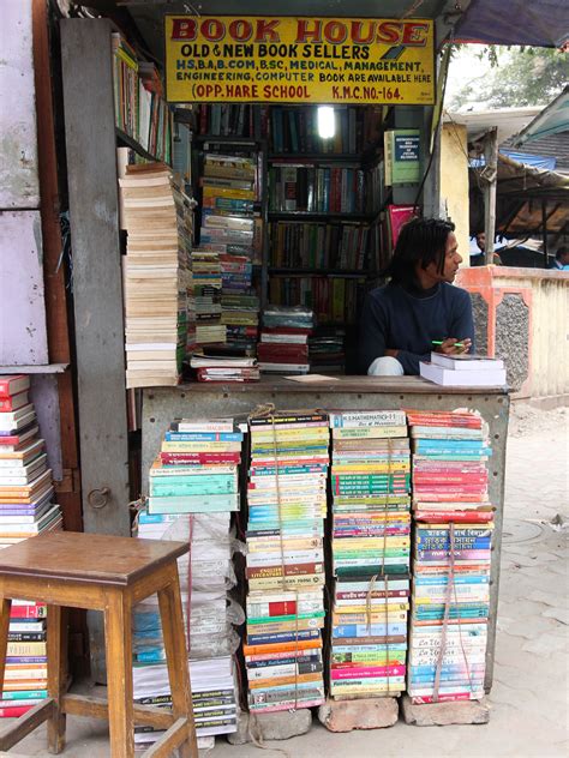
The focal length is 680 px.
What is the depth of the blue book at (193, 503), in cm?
213.5
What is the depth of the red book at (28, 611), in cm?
232.2
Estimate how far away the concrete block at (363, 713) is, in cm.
224.0
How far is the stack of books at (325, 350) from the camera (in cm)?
493.8
